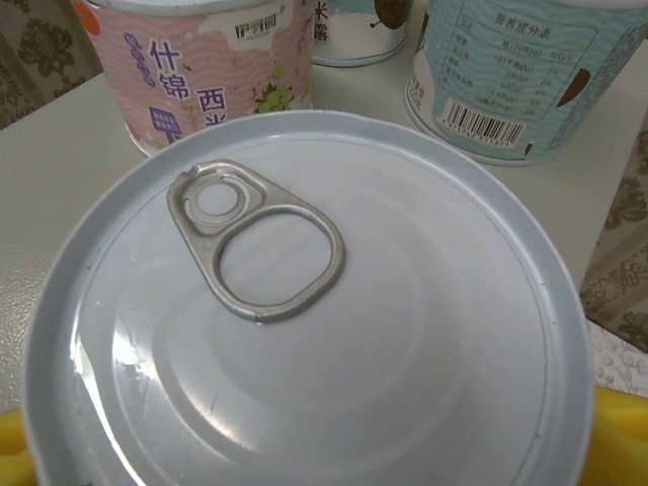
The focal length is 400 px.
Q1. For a viewer looking at a mirror reflection of this photo, which item sits on the right-hand side, the pale blue can seen at (516, 82) or the yellow-labelled can seen at (305, 335)?
A1. the yellow-labelled can

Q2. Suppose each object is pasted where the other one was. Is the yellow-labelled can seen at (305, 335) now to the left or right of the pale blue can seen at (516, 82)?
A2. right

Q3. Taking the top-left corner as the origin, which would have the maximum y pixel coordinate, the pale blue can seen at (516, 82) or the yellow-labelled can seen at (305, 335)?
A3. the yellow-labelled can

